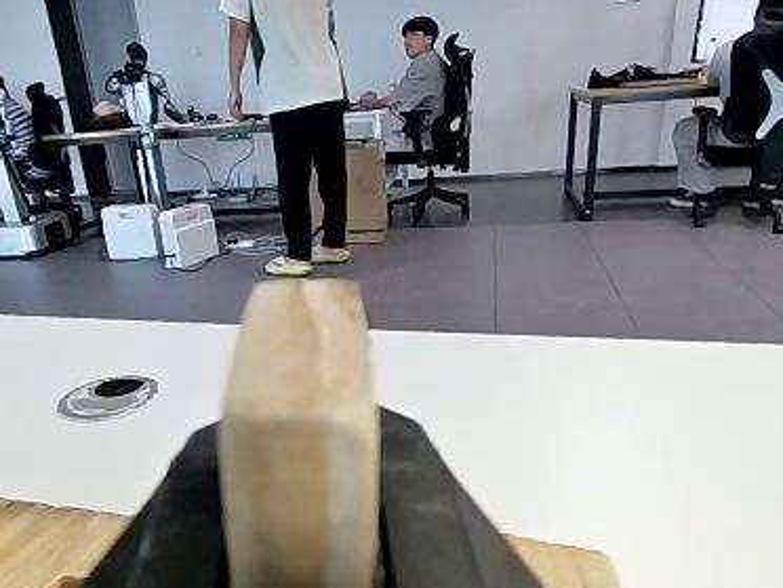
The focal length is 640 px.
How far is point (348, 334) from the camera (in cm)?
7.0
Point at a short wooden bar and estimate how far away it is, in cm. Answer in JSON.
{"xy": [299, 426], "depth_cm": 5.7}
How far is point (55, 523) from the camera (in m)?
0.23
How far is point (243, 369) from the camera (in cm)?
6.4
